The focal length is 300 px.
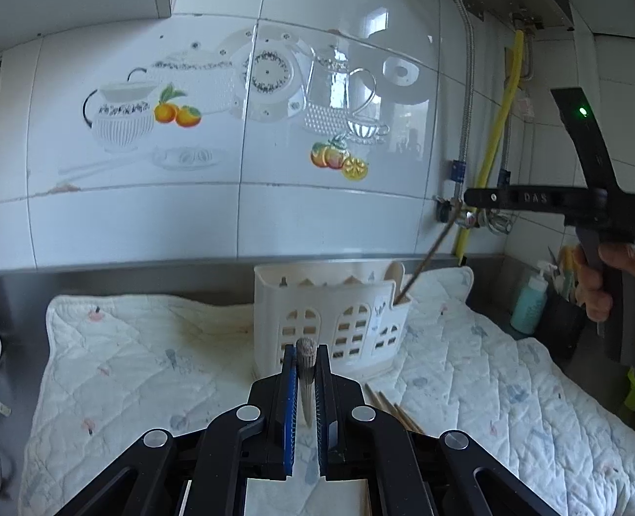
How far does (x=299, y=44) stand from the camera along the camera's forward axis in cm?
35.8

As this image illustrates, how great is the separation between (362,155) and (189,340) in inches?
15.01

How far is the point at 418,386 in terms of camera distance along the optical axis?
0.362 m

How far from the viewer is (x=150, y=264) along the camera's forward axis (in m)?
0.373

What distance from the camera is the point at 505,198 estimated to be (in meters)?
0.211

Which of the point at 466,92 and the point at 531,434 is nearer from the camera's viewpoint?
the point at 531,434

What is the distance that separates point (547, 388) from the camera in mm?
344

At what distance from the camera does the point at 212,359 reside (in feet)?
1.205

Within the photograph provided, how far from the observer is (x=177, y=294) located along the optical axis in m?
0.388

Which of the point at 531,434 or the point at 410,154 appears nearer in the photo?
the point at 531,434

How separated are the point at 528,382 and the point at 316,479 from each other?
0.363m

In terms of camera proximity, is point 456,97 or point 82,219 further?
point 456,97

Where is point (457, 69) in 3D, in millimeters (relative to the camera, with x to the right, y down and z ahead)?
(276, -375, 464)

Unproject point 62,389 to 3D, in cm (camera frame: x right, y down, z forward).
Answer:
(-31.3, 15.6, 24.3)

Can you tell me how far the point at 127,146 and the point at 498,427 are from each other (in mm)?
597

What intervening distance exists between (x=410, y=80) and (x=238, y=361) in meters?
0.523

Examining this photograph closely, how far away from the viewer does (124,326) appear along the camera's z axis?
0.352 m
